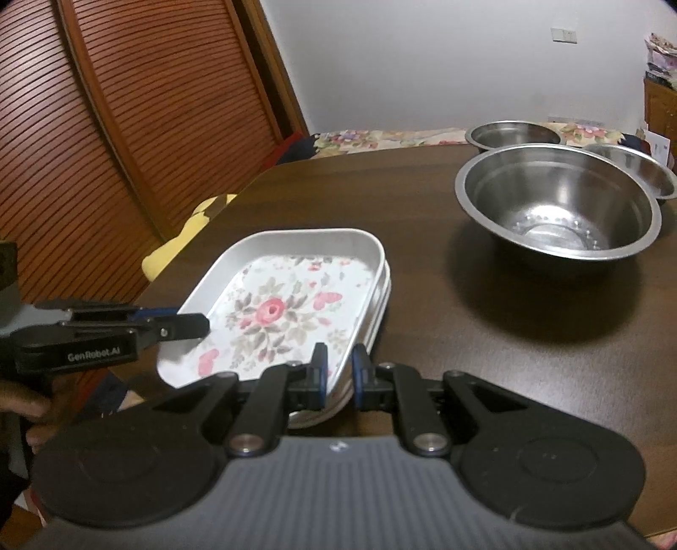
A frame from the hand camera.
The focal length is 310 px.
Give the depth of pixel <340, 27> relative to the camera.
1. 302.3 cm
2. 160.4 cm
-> 2. 160.4 cm
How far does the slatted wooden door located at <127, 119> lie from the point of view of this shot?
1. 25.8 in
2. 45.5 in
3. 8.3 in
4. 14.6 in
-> 1. 25.8 in
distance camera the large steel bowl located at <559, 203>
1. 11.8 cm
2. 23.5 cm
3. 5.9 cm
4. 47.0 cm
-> 2. 23.5 cm
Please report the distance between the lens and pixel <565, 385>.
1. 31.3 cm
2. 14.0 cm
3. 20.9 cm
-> 2. 14.0 cm
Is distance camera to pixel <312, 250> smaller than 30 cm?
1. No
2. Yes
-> 2. Yes
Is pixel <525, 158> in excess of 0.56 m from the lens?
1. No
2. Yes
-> 1. No
